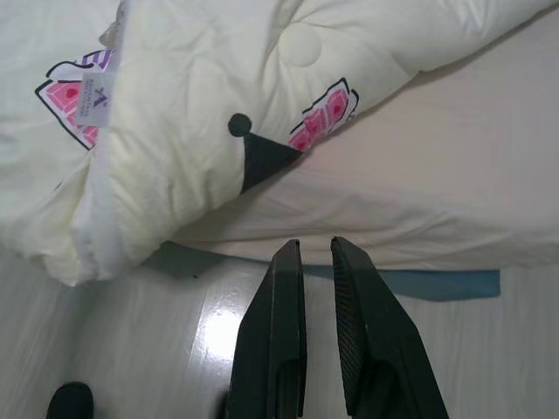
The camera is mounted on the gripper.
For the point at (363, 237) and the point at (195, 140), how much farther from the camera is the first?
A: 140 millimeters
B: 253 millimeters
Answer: A: 140 millimeters
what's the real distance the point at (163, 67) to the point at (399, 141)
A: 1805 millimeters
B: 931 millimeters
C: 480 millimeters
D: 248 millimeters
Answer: D: 248 millimeters
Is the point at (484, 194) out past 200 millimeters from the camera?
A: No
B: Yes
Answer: B: Yes
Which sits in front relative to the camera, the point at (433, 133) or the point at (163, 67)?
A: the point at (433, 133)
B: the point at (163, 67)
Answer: B: the point at (163, 67)
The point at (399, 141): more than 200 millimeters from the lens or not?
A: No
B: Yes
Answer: B: Yes
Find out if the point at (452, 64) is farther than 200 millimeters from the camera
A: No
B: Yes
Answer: B: Yes
